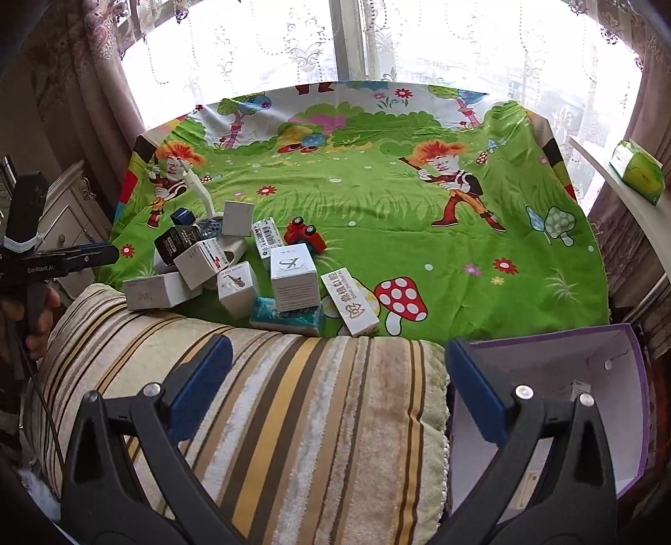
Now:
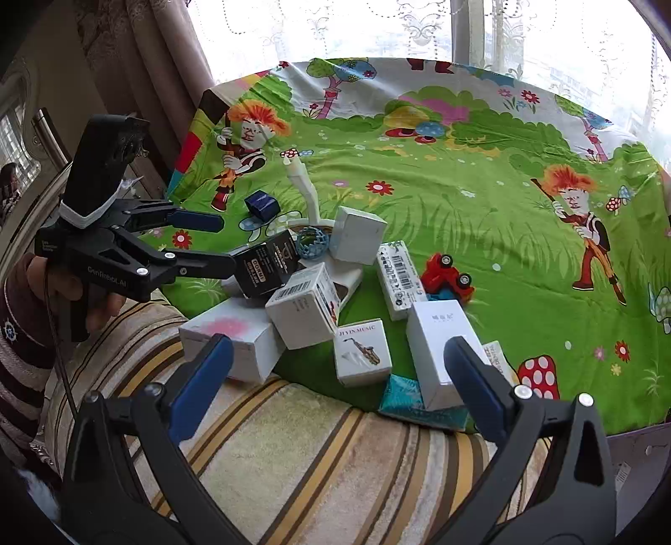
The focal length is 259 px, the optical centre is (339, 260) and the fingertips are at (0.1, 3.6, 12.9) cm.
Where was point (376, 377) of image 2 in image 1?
[246, 297]
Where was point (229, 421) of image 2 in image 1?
[148, 331]
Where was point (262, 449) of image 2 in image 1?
[165, 340]
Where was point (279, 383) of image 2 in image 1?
[185, 317]
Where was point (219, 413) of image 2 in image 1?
[142, 329]
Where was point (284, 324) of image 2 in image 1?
[184, 270]
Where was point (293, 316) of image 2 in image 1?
[188, 262]
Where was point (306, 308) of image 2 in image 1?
[196, 255]
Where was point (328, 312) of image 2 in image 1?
[211, 259]
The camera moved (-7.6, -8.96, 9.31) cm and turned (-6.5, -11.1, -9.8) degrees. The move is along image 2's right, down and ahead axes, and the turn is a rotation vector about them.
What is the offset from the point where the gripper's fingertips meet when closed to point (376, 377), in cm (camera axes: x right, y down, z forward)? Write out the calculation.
Match in image 1: (246, 297)
Lens distortion: small
Corrected for the turn = (246, 297) rotated by (6.5, 11.1, 9.8) degrees = (298, 255)
Disparity in y = 255 − 377 = -122 px
Pixels from centre = 255 − 260 = -5 px
Depth = (focal length × move down − pixels from centre × move ahead) / disparity = (259 × (-8.96) − (-5) × 9.31) / (-122) = (-2320.64 − (-46.55)) / (-122) = -2274.09 / (-122) = 18.6 cm
Right of the camera ≈ 2.9 cm
Down from the camera ≈ 9.2 cm
Offset = (right, down, depth) − fingertips = (2.9, 9.2, 18.6) − (0.1, 3.6, 12.9) = (2.8, 5.6, 5.7) cm
Between the fingers? no
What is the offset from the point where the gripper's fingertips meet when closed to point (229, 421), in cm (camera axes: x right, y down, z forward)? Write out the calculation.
Match in image 1: (148, 331)
Lens distortion: too large to triangulate
Depth ≈ 13.4 cm
Right of the camera ≈ -7.2 cm
Down from the camera ≈ 10.5 cm
Offset = (right, down, depth) − fingertips = (-7.2, 10.5, 13.4) − (0.1, 3.6, 12.9) = (-7.3, 6.9, 0.5) cm
Between the fingers? no
